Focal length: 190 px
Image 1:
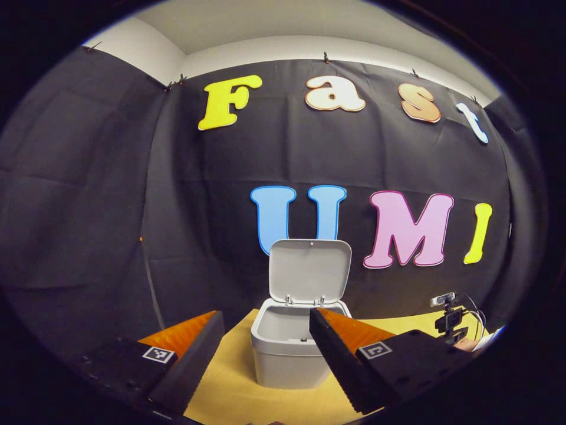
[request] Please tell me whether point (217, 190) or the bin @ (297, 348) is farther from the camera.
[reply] Between point (217, 190) and the bin @ (297, 348), the one lying at greater depth is point (217, 190).
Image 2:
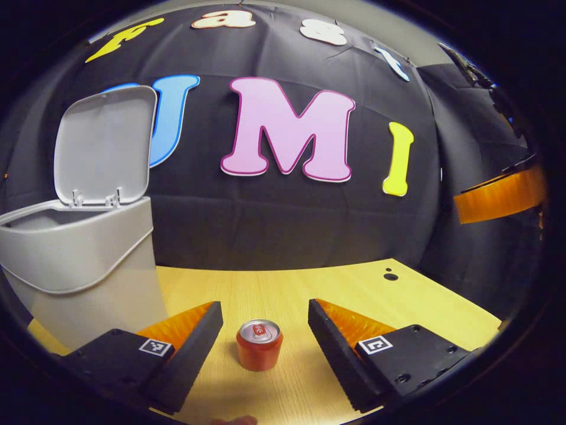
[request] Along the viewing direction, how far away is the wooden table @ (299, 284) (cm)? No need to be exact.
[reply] The camera sees the wooden table @ (299, 284) at a depth of 51 centimetres.
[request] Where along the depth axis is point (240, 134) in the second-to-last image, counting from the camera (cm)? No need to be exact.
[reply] The camera is separated from point (240, 134) in the second-to-last image by 66 centimetres.
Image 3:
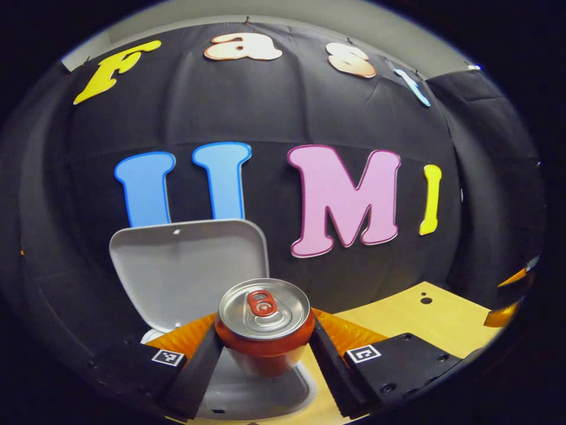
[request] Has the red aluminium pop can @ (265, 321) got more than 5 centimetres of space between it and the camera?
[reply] Yes
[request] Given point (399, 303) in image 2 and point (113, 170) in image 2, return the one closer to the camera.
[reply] The nearer to the camera, of point (399, 303) in image 2 and point (113, 170) in image 2, is point (113, 170) in image 2.
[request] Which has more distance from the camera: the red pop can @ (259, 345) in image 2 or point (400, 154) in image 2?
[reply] Out of point (400, 154) in image 2 and the red pop can @ (259, 345) in image 2, the one further from the camera is point (400, 154) in image 2.
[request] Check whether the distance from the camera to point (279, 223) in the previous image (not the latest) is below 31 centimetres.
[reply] No
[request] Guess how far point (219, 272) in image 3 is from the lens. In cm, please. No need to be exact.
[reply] Relative to the camera, point (219, 272) in image 3 sits at a depth of 21 centimetres.
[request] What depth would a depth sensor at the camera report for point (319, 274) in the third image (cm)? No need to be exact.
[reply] The z-distance from the camera to point (319, 274) in the third image is 51 centimetres.
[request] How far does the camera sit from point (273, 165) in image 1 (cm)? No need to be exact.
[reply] The distance from the camera to point (273, 165) in image 1 comes out to 65 centimetres.
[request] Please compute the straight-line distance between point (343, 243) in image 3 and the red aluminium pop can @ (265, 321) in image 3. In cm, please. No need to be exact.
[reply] distance from point (343, 243) in image 3 to the red aluminium pop can @ (265, 321) in image 3 is roughly 45 centimetres
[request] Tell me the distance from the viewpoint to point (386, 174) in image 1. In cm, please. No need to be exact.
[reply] As far as I can tell, point (386, 174) in image 1 is 59 centimetres from the camera.
